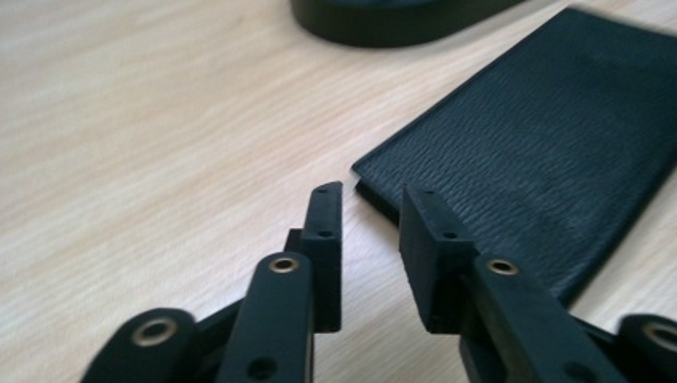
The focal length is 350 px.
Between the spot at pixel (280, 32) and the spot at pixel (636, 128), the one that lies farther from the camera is the spot at pixel (280, 32).
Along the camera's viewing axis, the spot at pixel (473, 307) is 71 mm out.
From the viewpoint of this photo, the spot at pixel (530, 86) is 187 mm away.
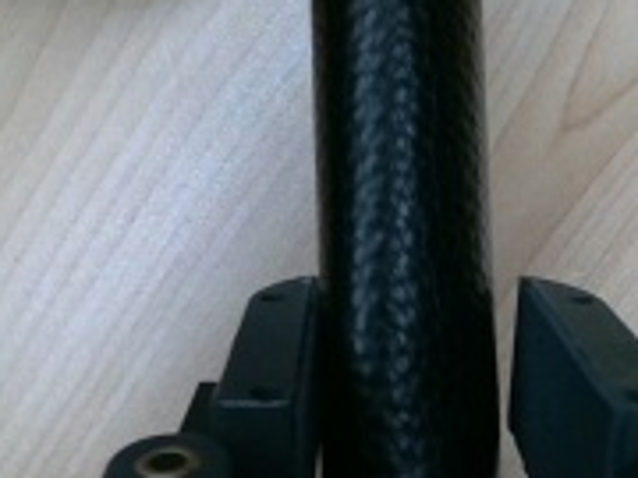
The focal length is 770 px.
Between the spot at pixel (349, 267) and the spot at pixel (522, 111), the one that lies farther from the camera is the spot at pixel (522, 111).
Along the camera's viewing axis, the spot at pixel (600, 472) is 75 mm out.
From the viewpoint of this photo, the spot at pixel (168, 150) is 191 mm away.
